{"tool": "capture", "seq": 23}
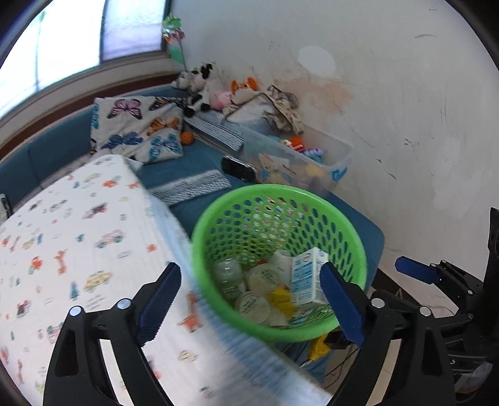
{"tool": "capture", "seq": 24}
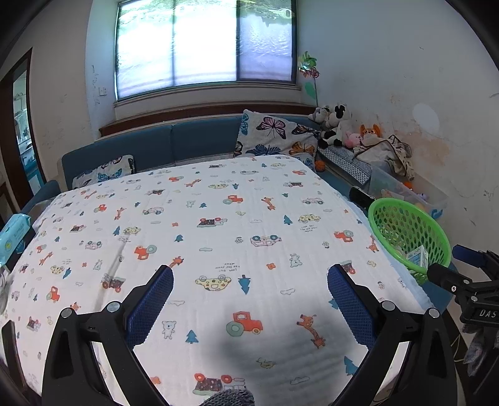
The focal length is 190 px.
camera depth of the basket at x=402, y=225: 446 millimetres
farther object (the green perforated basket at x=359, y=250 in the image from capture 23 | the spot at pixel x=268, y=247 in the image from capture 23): the spot at pixel x=268, y=247 in the image from capture 23
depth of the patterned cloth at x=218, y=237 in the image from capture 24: 337 millimetres
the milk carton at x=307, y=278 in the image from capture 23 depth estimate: 315 millimetres
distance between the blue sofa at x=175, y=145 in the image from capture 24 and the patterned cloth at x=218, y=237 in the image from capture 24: 1127 millimetres
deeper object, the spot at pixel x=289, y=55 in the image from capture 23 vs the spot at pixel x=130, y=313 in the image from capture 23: the spot at pixel x=289, y=55 in the image from capture 23
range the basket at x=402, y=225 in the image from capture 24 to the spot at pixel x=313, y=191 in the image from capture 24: 318 millimetres
